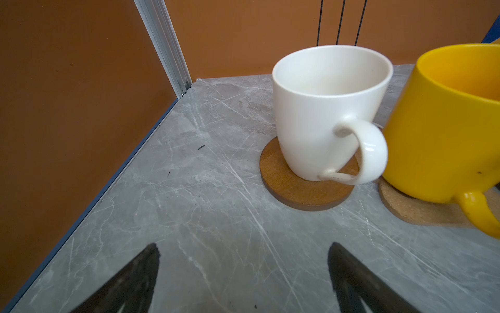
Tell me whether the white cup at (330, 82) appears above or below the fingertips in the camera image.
above
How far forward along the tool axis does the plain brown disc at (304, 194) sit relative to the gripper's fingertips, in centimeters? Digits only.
8.1
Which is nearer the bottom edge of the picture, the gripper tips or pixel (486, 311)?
pixel (486, 311)
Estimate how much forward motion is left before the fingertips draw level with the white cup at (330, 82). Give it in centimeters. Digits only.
11.7
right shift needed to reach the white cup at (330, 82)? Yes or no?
yes
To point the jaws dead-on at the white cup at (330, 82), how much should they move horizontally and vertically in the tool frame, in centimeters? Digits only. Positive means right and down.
[+8.6, -6.9]
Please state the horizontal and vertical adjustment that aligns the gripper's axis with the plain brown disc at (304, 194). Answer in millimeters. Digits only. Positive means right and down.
[+65, +29]
